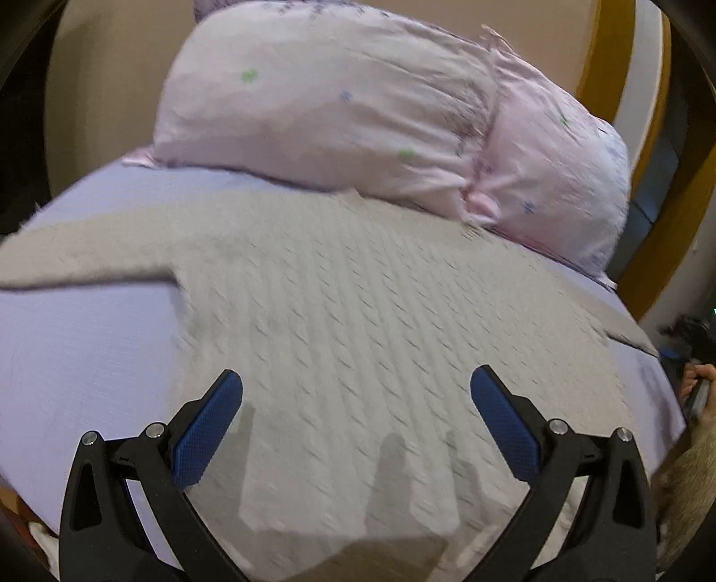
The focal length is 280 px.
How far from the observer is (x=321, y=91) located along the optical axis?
0.911ft

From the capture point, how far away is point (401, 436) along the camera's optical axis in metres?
0.129

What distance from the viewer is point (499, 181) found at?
0.389 meters

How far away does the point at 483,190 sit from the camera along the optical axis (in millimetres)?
405

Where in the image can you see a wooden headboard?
[613, 58]

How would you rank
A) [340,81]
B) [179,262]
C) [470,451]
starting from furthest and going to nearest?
[340,81] → [179,262] → [470,451]

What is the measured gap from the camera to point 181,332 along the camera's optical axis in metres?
0.141

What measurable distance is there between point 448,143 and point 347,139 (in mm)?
153

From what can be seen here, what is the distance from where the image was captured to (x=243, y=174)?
1.047 ft

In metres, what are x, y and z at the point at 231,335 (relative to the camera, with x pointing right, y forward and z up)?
(-0.070, 0.143, -0.025)

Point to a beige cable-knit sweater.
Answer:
(358,323)

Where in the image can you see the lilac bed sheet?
(81, 349)

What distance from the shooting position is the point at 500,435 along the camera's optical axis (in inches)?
2.94

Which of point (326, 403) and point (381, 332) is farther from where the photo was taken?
point (381, 332)

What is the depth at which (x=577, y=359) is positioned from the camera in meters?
0.229

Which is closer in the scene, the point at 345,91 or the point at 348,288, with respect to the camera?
the point at 348,288

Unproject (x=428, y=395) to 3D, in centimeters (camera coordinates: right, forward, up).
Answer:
(4.3, 15.3, -6.1)

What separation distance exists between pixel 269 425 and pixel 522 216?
474mm

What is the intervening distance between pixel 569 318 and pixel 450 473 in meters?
0.297

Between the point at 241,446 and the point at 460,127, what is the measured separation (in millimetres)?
450
